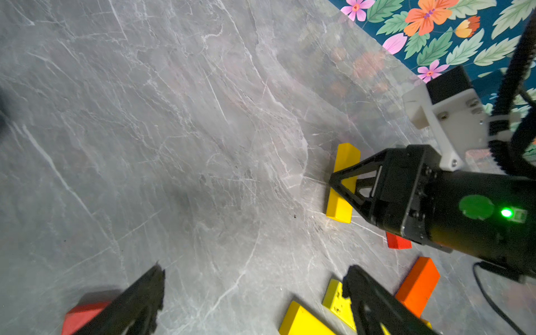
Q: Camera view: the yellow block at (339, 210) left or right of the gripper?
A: right
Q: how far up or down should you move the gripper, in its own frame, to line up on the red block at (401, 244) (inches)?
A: down: 4.5 in
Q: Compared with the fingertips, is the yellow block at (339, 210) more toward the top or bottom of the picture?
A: top
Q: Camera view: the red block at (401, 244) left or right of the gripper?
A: right
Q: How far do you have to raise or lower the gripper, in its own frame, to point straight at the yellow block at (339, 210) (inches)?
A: down: 2.1 in
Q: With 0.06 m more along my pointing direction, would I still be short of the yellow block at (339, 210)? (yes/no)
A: yes
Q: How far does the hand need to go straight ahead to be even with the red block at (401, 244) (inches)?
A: about 4.8 in
